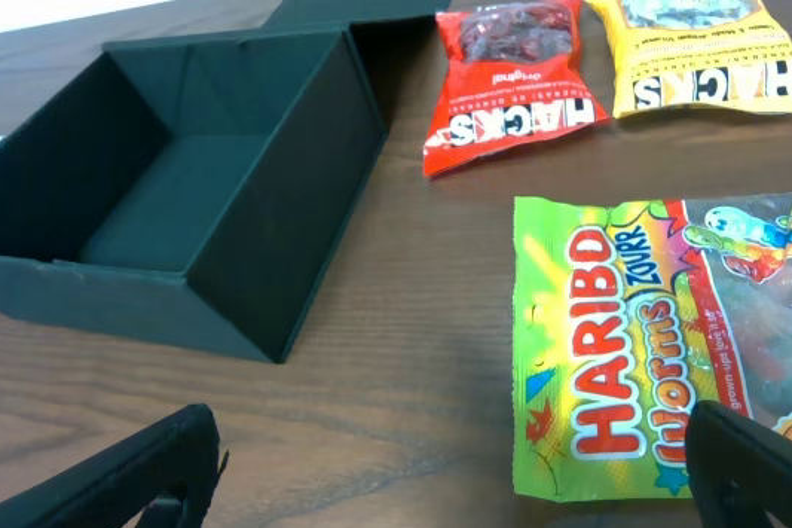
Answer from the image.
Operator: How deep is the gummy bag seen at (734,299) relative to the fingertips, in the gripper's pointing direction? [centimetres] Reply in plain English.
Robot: Around 9.9 cm forward.
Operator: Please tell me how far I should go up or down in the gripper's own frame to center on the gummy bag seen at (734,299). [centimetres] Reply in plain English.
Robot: Move the gripper 2.2 cm down.
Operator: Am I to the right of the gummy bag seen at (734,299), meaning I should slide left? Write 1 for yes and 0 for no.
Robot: 0
